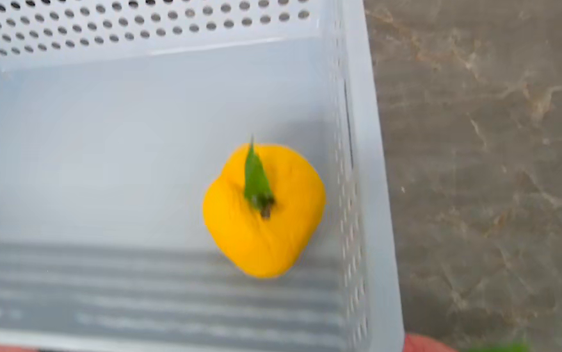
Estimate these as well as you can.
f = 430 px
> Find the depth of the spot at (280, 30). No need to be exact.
35 centimeters
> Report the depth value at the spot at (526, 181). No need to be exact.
31 centimeters
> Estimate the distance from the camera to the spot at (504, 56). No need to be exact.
35 centimeters
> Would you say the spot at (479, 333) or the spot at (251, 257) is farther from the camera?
the spot at (479, 333)
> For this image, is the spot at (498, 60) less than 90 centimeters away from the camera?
yes
